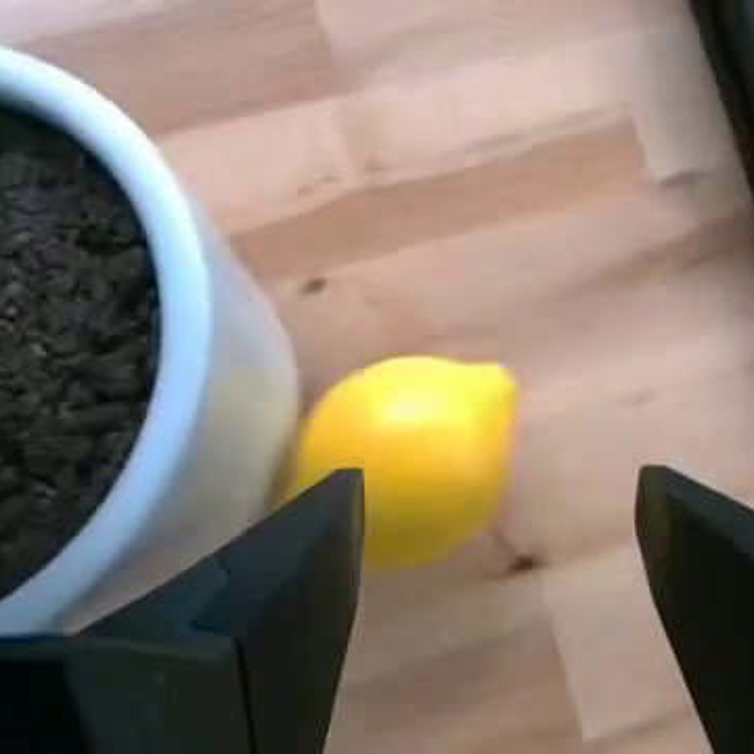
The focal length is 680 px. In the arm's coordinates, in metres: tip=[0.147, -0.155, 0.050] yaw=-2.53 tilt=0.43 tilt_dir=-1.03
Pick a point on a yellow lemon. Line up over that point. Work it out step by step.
Yellow lemon: pixel (398, 461)
Going straight down, the gripper lands at: (477, 469)
Offset right in the picture ≈ -0.019 m
Offset up in the picture ≈ 0.004 m
Picture right, in the arm's axes = (cos(yaw), sin(yaw)) = (cos(-2.53), sin(-2.53)) = (-0.819, -0.574)
Picture up, in the arm's axes = (-sin(yaw), cos(yaw)) = (0.574, -0.819)
Move = offset right × picture right + offset up × picture up = -0.019 × (-0.819, -0.574) + 0.004 × (0.574, -0.819) = (0.018, 0.008) m
Target = tip + move = (0.147, -0.155) + (0.018, 0.008) = (0.165, -0.147) m
Distance to move = √(0.018² + 0.008²) = 0.01970 m
Already lined up (within 0.02 m)? 0.01970 < 0.02, so yes
